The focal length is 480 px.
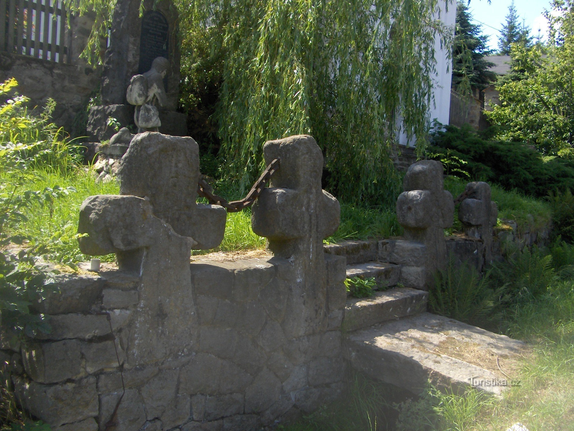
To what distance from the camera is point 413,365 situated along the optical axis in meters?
3.27

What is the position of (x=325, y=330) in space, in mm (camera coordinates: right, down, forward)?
(283, 845, 3500)

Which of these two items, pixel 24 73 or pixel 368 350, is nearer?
pixel 368 350

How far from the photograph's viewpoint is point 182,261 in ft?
8.64

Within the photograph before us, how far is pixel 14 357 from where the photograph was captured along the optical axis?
2.37 m

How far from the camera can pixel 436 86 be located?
1431 cm

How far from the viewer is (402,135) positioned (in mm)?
12445

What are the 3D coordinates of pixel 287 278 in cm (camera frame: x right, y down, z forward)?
(0, 42, 323)

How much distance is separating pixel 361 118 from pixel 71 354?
4.72 metres

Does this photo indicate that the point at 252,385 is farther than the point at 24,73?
No

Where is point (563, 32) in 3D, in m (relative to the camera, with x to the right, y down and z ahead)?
(8.38, -5.53, 14.43)

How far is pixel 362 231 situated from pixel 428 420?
260cm

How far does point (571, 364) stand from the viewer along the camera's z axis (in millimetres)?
3258

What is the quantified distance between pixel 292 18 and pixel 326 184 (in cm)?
248

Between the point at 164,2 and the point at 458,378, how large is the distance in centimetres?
702

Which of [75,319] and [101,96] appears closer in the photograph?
[75,319]

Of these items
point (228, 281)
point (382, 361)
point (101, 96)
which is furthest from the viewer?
point (101, 96)

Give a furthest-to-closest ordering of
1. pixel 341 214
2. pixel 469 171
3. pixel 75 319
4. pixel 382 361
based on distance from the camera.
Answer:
pixel 469 171
pixel 341 214
pixel 382 361
pixel 75 319

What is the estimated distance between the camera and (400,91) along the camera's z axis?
6.34m

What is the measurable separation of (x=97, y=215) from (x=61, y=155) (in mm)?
3611

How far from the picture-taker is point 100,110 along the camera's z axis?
22.4 feet

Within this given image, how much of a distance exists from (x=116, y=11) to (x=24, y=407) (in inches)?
253

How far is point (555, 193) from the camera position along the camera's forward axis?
10.4 m
